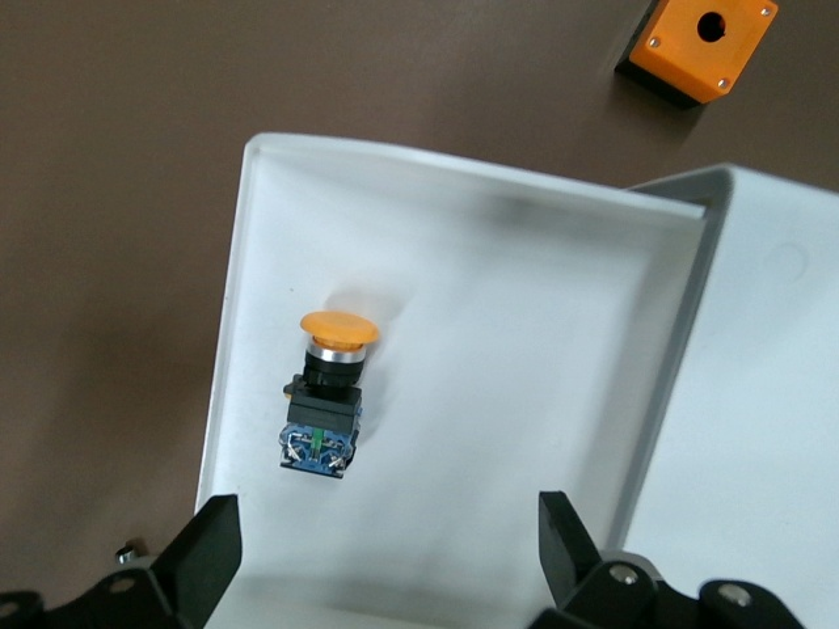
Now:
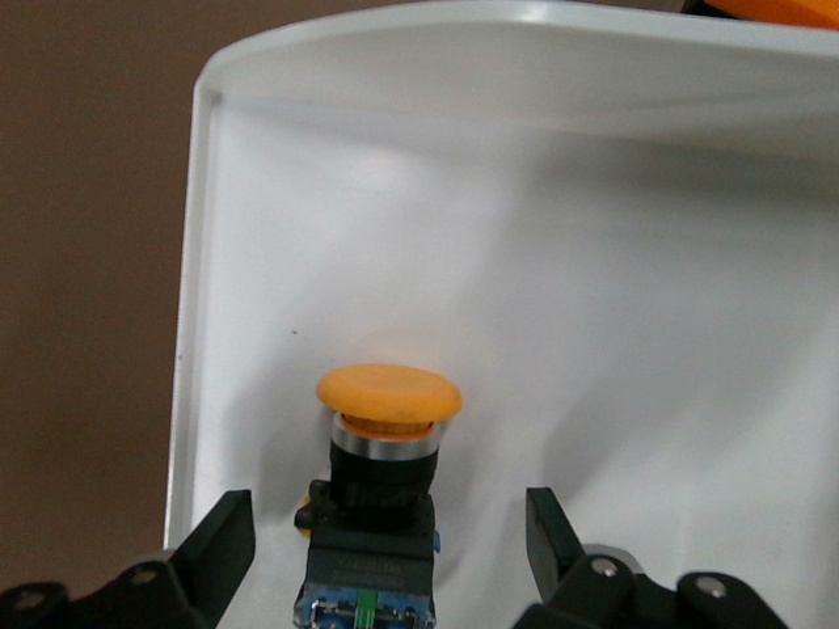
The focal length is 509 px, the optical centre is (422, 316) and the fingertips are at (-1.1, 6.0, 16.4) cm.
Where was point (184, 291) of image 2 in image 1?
[231, 261]
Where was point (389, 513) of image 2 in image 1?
[333, 390]
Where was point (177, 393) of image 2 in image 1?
[223, 319]
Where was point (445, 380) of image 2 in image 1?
[371, 323]
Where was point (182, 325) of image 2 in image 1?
[229, 280]
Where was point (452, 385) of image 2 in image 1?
[375, 327]
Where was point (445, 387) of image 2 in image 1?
[370, 327]
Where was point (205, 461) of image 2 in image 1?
[235, 360]
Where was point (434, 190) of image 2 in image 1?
[386, 219]
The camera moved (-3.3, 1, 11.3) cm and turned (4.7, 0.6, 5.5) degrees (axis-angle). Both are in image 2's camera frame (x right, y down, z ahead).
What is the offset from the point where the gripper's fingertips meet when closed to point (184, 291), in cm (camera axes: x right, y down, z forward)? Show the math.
Same point in image 1: (231, 261)
Lens distortion: small
Corrected for the turn = (231, 261) rotated by (-4.7, -0.6, -5.5) degrees = (223, 322)
Parallax in x = 223 - 184 = 39 px
Pixels from centre = 223 - 422 = -199 px
Depth = (focal length × move right - pixels from centre × move ahead) / parallax = (509 × (-3.3) - (-199) × 11.3) / 39 = (-1679.7 - (-2248.7)) / 39 = 569 / 39 = 14.6 cm
Right of the camera = (x - centre x) × depth / focal length = (184 - 422) × 14.6 / 509 = -6.8 cm
Down from the camera = (y - centre y) × depth / focal length = (291 - 316) × 14.6 / 509 = -0.7 cm
Offset = (right, down, depth) - fingertips = (-6.8, -0.7, 14.6) - (-1.1, 6.0, 16.4) = (-5.7, -6.7, -1.8) cm
Between the fingers? no
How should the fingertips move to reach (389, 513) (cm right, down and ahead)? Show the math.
Same point in image 1: (333, 390)
Lens distortion: small
Corrected for the turn = (333, 390) rotated by (-4.7, -0.6, -5.5) degrees = (336, 442)
Parallax in y = 442 - 513 = -71 px
Pixels from centre = 442 - 316 = 126 px
Depth = (focal length × move down - pixels from centre × move ahead) / parallax = (509 × 1 - 126 × 11.3) / (-71) = (509 - 1423.8) / (-71) = -914.8 / (-71) = 12.9 cm
Right of the camera = (x - centre x) × depth / focal length = (389 - 422) × 12.9 / 509 = -0.8 cm
Down from the camera = (y - centre y) × depth / focal length = (513 - 316) × 12.9 / 509 = 5.0 cm
Offset = (right, down, depth) - fingertips = (-0.8, 5.0, 12.9) - (-1.1, 6.0, 16.4) = (0.3, -1.0, -3.5) cm
Between the fingers? maybe
